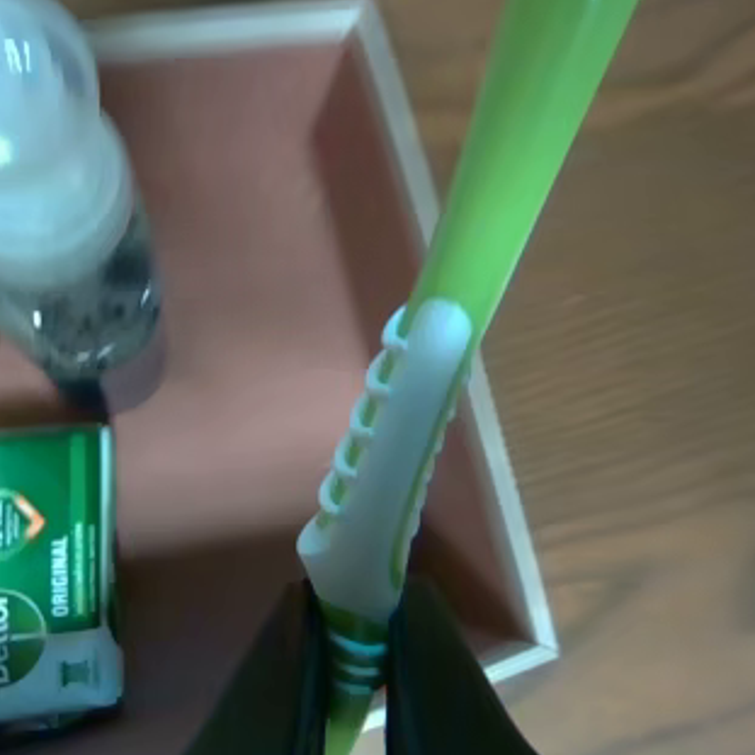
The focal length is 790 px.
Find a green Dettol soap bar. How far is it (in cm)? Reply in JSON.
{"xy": [25, 651], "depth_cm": 22.9}
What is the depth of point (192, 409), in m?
0.28
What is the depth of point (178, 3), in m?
0.32
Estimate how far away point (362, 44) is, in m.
0.23
